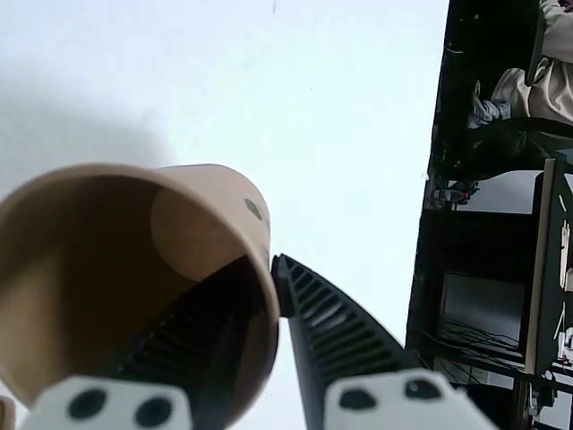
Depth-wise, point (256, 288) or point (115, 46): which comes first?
point (256, 288)
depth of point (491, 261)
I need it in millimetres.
about 1229 mm
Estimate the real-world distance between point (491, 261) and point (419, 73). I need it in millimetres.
about 1001 mm
